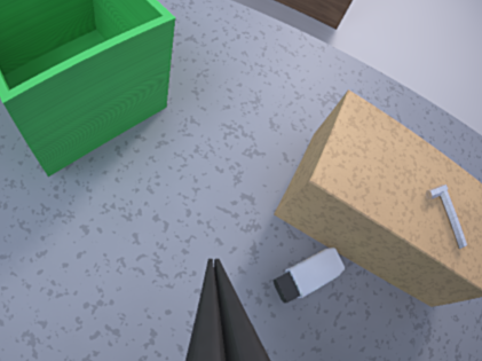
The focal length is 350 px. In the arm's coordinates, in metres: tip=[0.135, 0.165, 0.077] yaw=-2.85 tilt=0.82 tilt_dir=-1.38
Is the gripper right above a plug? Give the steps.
Plug: at (308, 275)
Going straight down, the gripper lands at: (196, 281)
Offset right in the picture ≈ 0.066 m
Offset up in the picture ≈ -0.001 m
Picture right, in the arm's axes = (cos(yaw), sin(yaw)) = (cos(-2.85), sin(-2.85)) = (-0.958, -0.287)
Picture up, in the arm's axes = (-sin(yaw), cos(yaw)) = (0.287, -0.958)
Move = offset right × picture right + offset up × picture up = 0.066 × (-0.958, -0.287) + (-0.001) × (0.287, -0.958) = (-0.064, -0.018) m
Target = tip + move = (0.135, 0.165) + (-0.064, -0.018) = (0.071, 0.147) m
Length of the move = √((-0.064)² + (-0.018)²) = 0.066 m
Lined up (within 0.02 m)? 0.066 ≥ 0.02, so no
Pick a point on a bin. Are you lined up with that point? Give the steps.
Bin: at (61, 26)
Going straight down, the gripper lands at: (196, 281)
Offset right in the picture ≈ -0.104 m
Offset up in the picture ≈ 0.178 m
Picture right, in the arm's axes = (cos(yaw), sin(yaw)) = (cos(-2.85), sin(-2.85)) = (-0.958, -0.287)
Picture up, in the arm's axes = (-sin(yaw), cos(yaw)) = (0.287, -0.958)
Move = offset right × picture right + offset up × picture up = -0.104 × (-0.958, -0.287) + 0.178 × (0.287, -0.958) = (0.151, -0.141) m
Target = tip + move = (0.135, 0.165) + (0.151, -0.141) = (0.286, 0.024) m
Length of the move = √(0.151² + (-0.141)²) = 0.207 m
Lined up (within 0.02 m)? 0.207 ≥ 0.02, so no
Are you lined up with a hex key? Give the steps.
Hex key: at (449, 212)
Going straight down, the gripper lands at: (196, 281)
Offset right in the picture ≈ 0.144 m
Offset up in the picture ≈ 0.017 m
Picture right, in the arm's axes = (cos(yaw), sin(yaw)) = (cos(-2.85), sin(-2.85)) = (-0.958, -0.287)
Picture up, in the arm's axes = (-sin(yaw), cos(yaw)) = (0.287, -0.958)
Move = offset right × picture right + offset up × picture up = 0.144 × (-0.958, -0.287) + 0.017 × (0.287, -0.958) = (-0.133, -0.058) m
Target = tip + move = (0.135, 0.165) + (-0.133, -0.058) = (0.002, 0.107) m
Length of the move = √((-0.133)² + (-0.058)²) = 0.145 m
Lined up (within 0.02 m)? 0.145 ≥ 0.02, so no
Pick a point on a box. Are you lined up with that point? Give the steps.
Box: at (392, 205)
Going straight down, the gripper lands at: (196, 281)
Offset right in the picture ≈ 0.101 m
Offset up in the picture ≈ 0.026 m
Picture right, in the arm's axes = (cos(yaw), sin(yaw)) = (cos(-2.85), sin(-2.85)) = (-0.958, -0.287)
Picture up, in the arm's axes = (-sin(yaw), cos(yaw)) = (0.287, -0.958)
Move = offset right × picture right + offset up × picture up = 0.101 × (-0.958, -0.287) + 0.026 × (0.287, -0.958) = (-0.089, -0.054) m
Target = tip + move = (0.135, 0.165) + (-0.089, -0.054) = (0.046, 0.111) m
Length of the move = √((-0.089)² + (-0.054)²) = 0.104 m
Lined up (within 0.02 m)? 0.104 ≥ 0.02, so no
